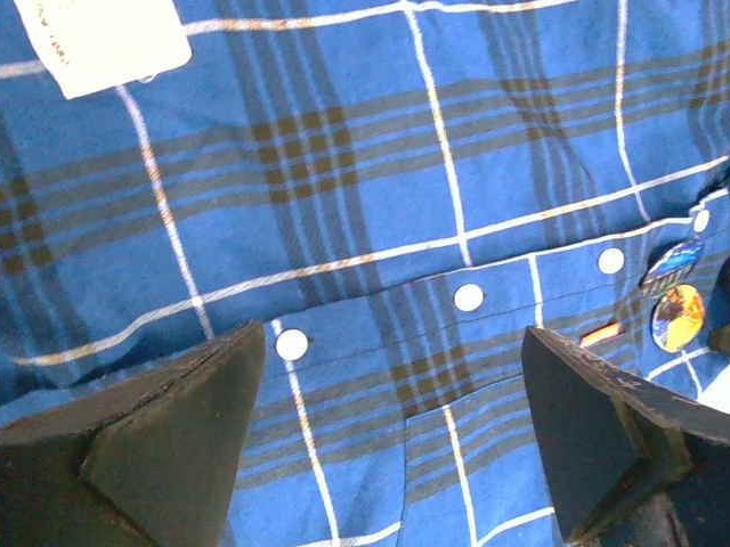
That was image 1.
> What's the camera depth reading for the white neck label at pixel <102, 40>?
Approx. 18.6 centimeters
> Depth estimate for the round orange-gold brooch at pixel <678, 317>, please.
Approx. 29.2 centimeters
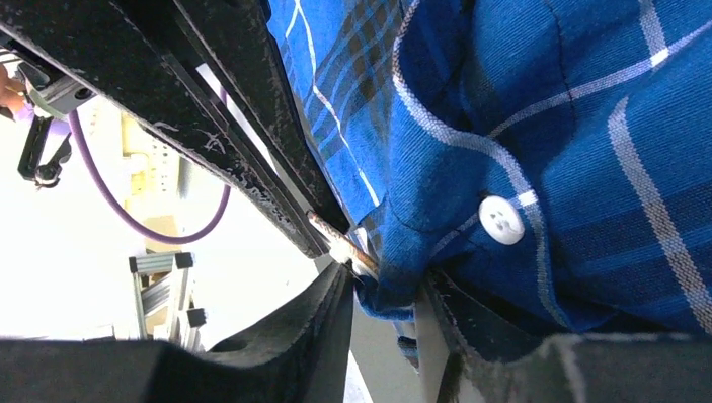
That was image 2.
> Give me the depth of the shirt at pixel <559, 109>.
Approx. 9.4 centimeters
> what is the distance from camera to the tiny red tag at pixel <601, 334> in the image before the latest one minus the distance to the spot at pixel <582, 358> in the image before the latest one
Approx. 14.0 centimeters
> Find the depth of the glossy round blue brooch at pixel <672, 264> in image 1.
Approx. 26.6 centimeters
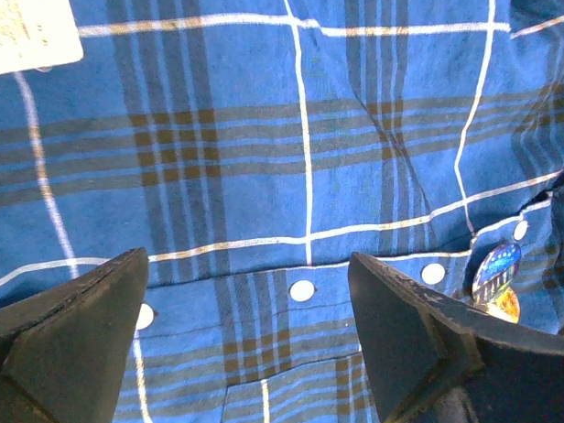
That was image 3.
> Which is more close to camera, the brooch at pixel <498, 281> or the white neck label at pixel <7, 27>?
The white neck label
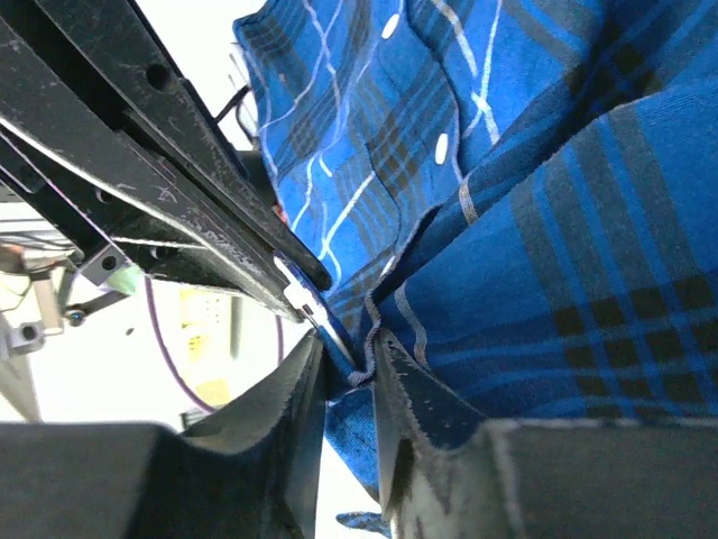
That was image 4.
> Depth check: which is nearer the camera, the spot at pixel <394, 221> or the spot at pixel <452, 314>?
The spot at pixel <452, 314>
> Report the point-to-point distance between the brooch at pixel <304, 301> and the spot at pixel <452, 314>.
Approx. 4.3 centimeters
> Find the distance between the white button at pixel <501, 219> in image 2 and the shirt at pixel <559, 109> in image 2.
Approx. 2.7 centimeters
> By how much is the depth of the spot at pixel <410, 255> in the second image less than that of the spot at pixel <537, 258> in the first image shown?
12.1 centimeters
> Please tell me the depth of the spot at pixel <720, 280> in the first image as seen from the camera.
Approx. 30.0 centimeters
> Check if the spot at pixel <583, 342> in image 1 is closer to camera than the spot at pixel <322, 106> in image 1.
Nope
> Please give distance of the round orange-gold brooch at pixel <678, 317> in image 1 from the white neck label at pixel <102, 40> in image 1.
Approx. 33.0 centimeters
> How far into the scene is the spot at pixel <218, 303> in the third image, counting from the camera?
Approx. 19.9 centimeters
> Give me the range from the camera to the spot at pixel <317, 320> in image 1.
Approx. 20.8 centimeters
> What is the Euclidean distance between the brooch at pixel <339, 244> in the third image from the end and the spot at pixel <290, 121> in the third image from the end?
Approx. 4.1 centimeters
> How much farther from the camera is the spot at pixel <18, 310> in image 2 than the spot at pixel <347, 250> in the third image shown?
162.7 centimeters
